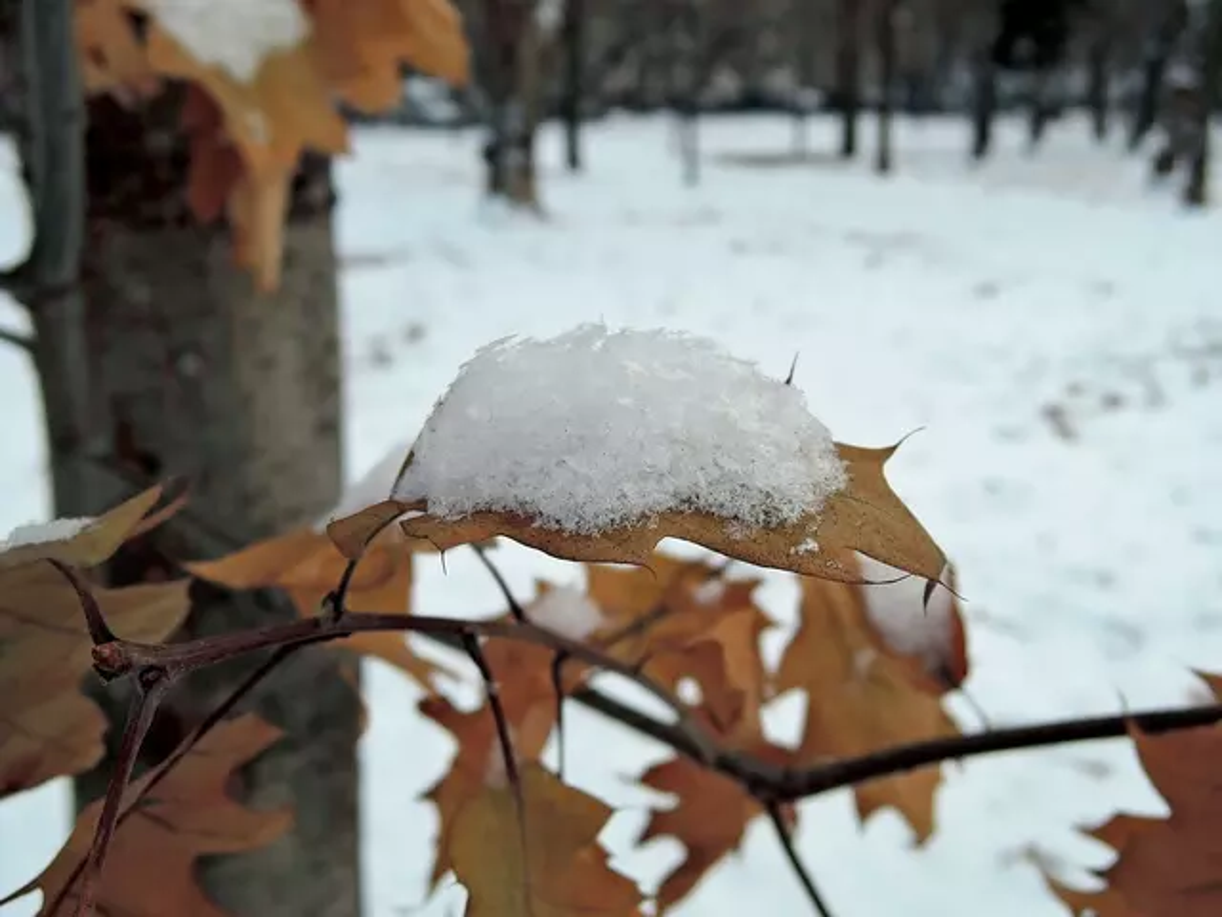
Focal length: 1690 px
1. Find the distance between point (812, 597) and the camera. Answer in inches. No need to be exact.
That's 18 inches.
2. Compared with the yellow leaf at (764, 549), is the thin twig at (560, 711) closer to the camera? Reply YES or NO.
NO
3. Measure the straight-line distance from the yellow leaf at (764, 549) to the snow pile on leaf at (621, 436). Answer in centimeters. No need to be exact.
Somewhere around 3 centimeters.
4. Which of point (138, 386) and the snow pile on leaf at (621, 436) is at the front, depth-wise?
The snow pile on leaf at (621, 436), I think.
